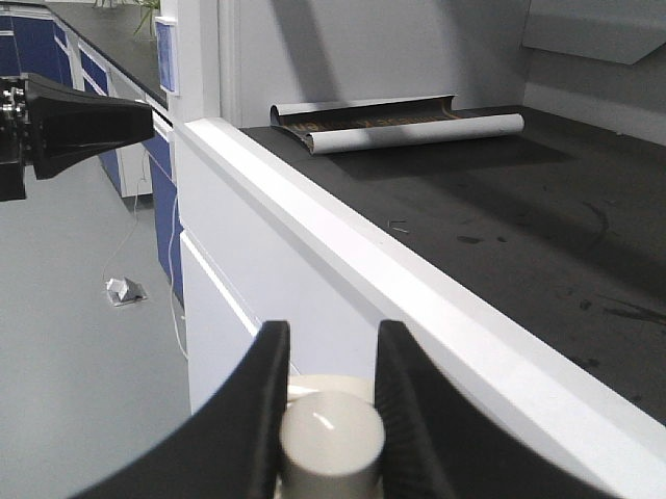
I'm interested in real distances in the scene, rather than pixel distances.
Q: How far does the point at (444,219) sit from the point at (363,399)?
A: Best guess: 0.489 metres.
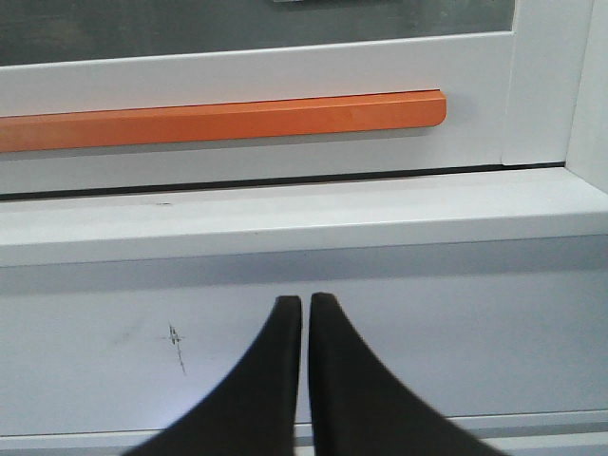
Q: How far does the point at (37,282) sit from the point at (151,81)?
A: Best guess: 0.180 metres.
